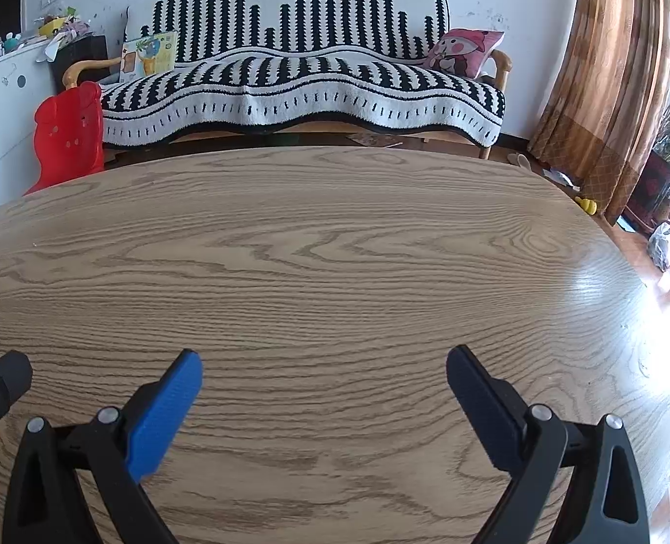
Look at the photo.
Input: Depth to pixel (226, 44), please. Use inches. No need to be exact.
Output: 39 inches or so.
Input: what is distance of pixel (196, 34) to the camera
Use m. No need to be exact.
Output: It's about 0.92 metres away.
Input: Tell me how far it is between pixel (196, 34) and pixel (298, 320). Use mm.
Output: That's roughly 1454 millimetres.
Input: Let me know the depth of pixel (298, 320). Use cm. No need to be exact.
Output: About 20 centimetres from the camera.
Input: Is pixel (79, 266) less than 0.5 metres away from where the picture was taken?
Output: Yes.
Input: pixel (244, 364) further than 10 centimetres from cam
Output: Yes.
